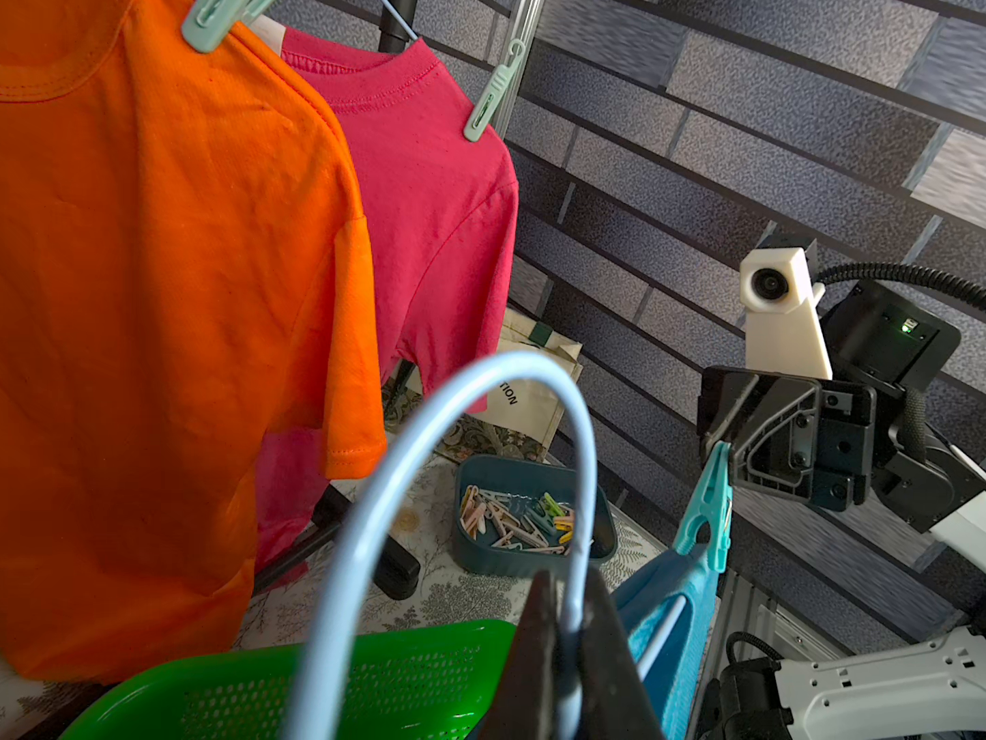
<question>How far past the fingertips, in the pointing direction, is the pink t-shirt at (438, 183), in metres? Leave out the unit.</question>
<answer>0.32</answer>
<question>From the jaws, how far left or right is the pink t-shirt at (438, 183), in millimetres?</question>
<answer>100 left</answer>
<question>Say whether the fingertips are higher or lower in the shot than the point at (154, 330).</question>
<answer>lower</answer>
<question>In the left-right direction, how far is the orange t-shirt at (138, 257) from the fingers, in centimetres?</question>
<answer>22 left</answer>
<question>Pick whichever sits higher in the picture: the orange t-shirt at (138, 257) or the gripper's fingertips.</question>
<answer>the orange t-shirt at (138, 257)</answer>
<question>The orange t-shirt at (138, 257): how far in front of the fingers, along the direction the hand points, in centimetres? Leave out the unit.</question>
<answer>17</answer>
